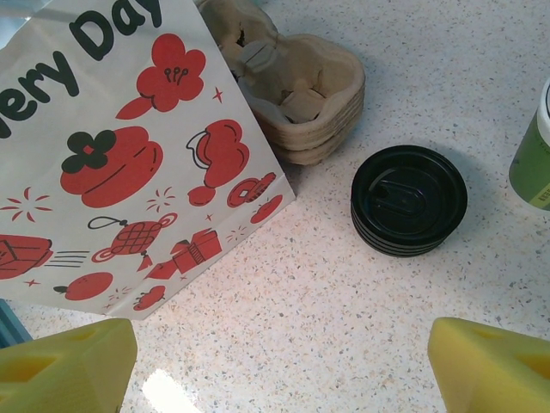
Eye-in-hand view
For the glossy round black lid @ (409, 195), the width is 8.9 cm.
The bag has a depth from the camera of 20.6 cm.
